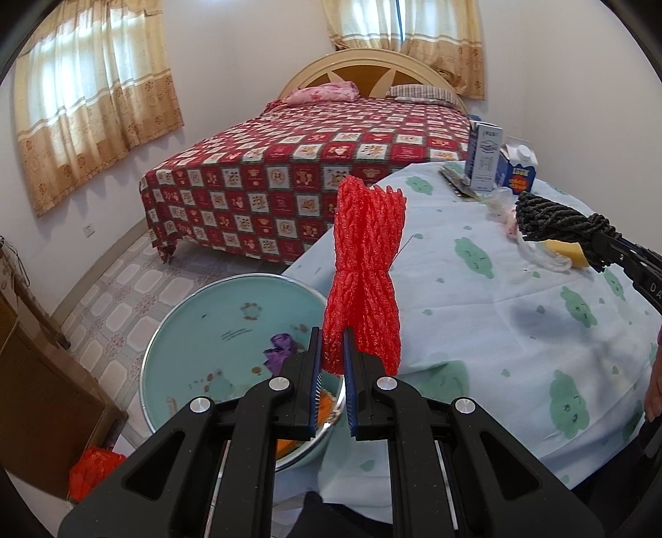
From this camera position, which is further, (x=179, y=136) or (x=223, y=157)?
(x=179, y=136)

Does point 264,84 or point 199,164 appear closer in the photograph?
point 199,164

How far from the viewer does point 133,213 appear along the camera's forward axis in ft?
5.270

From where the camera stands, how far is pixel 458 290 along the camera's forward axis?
0.234m

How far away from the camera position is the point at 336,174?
0.693m

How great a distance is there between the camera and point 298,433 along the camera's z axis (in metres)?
0.062

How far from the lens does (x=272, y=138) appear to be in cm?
89.2

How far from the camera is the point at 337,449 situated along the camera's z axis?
0.613 feet

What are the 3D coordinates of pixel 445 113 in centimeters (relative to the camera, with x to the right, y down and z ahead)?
(72.4, -100.8, 127.7)

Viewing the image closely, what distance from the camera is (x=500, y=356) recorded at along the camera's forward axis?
0.538ft

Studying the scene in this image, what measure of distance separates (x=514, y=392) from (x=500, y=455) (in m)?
0.136

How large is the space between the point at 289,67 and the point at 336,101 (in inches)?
36.49

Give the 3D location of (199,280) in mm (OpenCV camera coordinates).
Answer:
(-694, 45, 1218)

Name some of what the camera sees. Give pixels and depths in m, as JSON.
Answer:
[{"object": "pale green bin", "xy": [232, 286], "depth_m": 0.297}, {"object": "round table", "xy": [517, 331], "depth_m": 0.190}, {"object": "purple scrap", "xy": [281, 350], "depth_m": 0.326}]

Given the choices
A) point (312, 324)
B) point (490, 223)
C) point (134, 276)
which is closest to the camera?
point (312, 324)

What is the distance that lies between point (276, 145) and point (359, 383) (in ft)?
2.779

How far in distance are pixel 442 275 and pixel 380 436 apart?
0.721ft

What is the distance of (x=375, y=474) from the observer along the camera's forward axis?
0.149 meters
